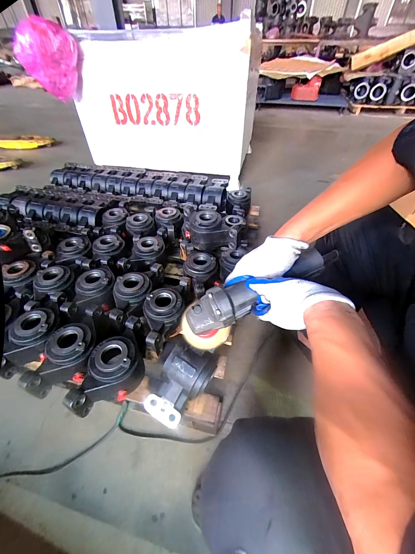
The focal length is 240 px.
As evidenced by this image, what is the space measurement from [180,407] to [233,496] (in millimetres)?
353

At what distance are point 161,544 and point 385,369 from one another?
0.57 m

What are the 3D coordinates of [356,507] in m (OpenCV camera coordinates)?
(0.090, 0.139, 0.142)

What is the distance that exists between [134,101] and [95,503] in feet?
5.40

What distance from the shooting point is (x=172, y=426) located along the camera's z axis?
48.5cm

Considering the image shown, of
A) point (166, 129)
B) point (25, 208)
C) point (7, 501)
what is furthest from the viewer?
point (166, 129)

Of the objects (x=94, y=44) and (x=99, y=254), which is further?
(x=94, y=44)

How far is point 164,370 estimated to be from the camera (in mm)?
506

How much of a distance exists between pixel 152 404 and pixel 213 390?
0.22 m

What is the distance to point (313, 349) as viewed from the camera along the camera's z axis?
246 millimetres

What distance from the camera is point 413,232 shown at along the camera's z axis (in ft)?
1.45

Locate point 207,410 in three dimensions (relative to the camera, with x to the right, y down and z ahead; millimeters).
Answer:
(0, 301, 534)

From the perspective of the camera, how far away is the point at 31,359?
58.7 centimetres

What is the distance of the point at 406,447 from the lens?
15.7cm

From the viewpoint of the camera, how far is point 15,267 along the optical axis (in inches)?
28.73

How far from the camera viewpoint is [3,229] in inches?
29.19

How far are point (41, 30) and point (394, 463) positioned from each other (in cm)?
163.2

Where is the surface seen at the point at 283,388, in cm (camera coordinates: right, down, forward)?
(21.7, 31.6, 67.1)

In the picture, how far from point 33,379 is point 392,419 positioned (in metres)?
0.61

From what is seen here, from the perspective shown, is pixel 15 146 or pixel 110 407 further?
pixel 15 146

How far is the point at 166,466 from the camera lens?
554mm

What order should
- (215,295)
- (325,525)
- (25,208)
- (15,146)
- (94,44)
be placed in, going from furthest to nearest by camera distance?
(15,146)
(94,44)
(25,208)
(215,295)
(325,525)

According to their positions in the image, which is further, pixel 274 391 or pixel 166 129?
pixel 166 129
